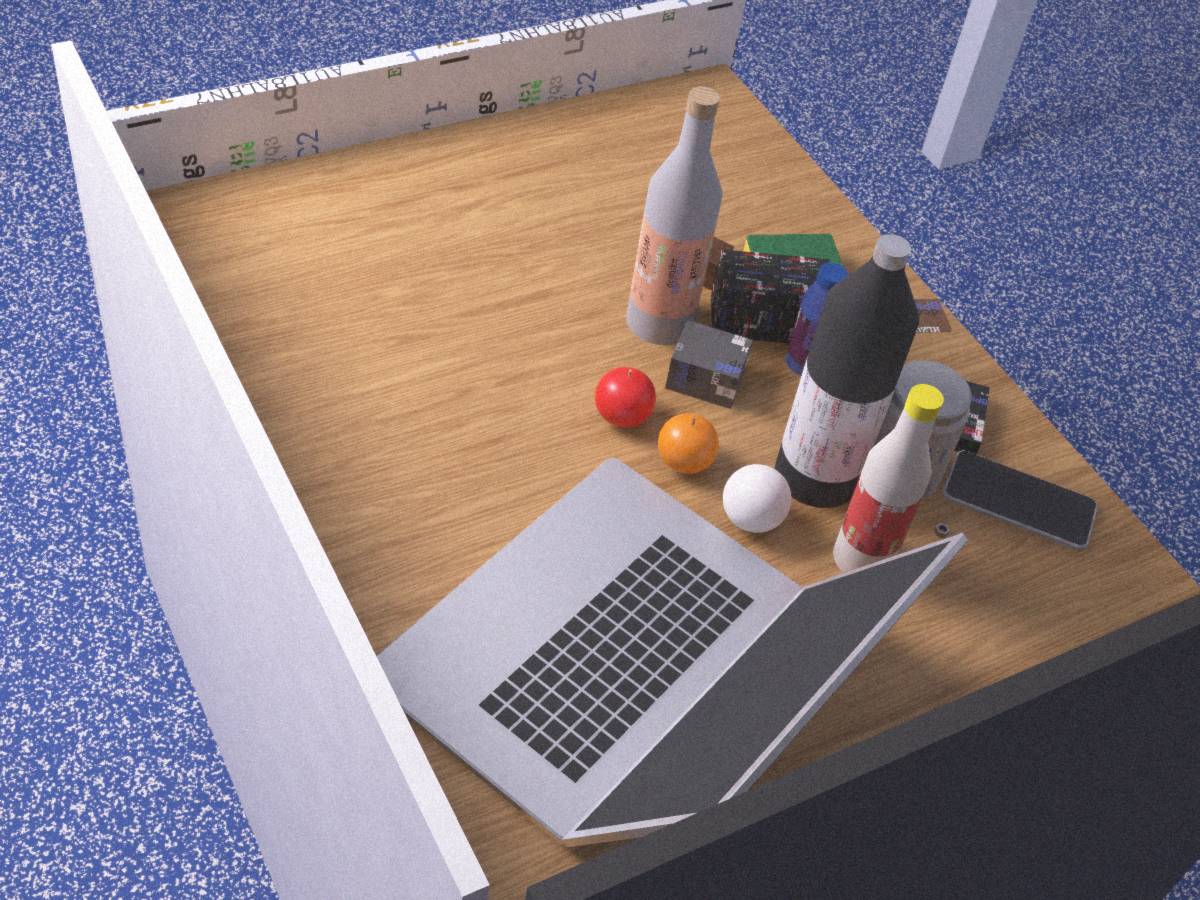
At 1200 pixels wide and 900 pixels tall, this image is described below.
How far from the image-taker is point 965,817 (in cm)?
111.9

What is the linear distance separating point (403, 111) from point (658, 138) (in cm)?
31.9

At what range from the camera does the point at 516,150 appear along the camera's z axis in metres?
1.872

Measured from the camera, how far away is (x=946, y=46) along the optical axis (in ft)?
11.241

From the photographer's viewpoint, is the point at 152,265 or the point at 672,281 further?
the point at 672,281

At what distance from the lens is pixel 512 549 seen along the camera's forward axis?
145.2 centimetres

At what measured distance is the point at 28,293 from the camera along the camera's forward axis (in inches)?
102.41

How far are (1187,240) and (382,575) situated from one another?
219.8cm

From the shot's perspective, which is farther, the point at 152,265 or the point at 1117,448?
the point at 1117,448

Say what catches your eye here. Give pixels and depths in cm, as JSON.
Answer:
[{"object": "laptop", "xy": [636, 659], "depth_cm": 138.4}, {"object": "bottle", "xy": [890, 486], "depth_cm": 138.7}]

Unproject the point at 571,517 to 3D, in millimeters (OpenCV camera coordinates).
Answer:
(-28, 65, 1486)

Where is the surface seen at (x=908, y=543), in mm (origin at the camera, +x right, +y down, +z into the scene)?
(307, 93, 1528)

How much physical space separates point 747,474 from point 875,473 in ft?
0.454

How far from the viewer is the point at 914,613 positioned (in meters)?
1.471

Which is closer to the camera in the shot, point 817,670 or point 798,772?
point 798,772

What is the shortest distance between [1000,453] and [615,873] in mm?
885

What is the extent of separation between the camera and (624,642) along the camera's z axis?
4.576ft

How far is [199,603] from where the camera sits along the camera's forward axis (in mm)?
1817
